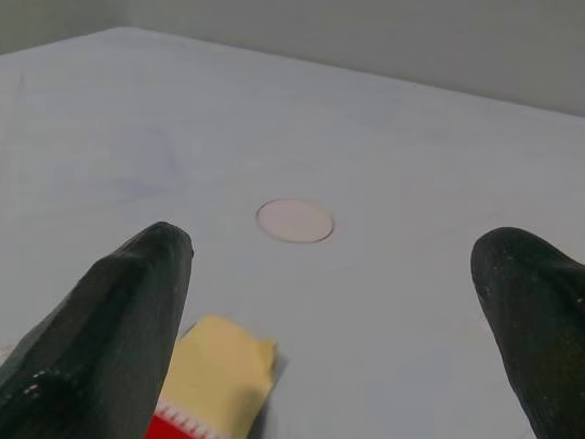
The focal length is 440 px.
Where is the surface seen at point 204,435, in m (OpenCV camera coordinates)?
(-0.030, 0.073, 0.148)

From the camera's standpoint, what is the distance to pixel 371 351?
204 millimetres

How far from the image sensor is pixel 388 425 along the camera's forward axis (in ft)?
0.57

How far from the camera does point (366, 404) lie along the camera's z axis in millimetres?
182

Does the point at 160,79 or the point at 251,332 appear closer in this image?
the point at 251,332

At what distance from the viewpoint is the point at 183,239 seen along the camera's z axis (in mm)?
100

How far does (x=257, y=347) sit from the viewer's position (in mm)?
194

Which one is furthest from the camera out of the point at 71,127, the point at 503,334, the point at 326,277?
the point at 71,127

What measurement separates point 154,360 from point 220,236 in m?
0.18

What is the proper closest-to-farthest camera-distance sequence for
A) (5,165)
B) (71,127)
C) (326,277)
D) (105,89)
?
(326,277), (5,165), (71,127), (105,89)

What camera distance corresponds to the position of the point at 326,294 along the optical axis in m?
0.23

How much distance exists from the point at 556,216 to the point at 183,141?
0.30 meters

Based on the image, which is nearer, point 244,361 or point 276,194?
point 244,361

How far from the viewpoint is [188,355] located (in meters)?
0.17

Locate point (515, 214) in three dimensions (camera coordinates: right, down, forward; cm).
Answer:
(16.9, -0.4, 33.0)

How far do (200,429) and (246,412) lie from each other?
2.0cm

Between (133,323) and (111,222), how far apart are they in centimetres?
20.9

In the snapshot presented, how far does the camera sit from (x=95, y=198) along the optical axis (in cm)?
27.9

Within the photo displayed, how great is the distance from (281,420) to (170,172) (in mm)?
202

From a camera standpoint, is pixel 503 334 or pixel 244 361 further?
pixel 244 361

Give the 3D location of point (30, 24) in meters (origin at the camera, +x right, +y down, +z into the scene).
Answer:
(-0.516, -0.385, 0.858)

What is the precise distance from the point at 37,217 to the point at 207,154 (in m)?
0.13

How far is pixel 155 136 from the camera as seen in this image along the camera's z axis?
1.190 ft
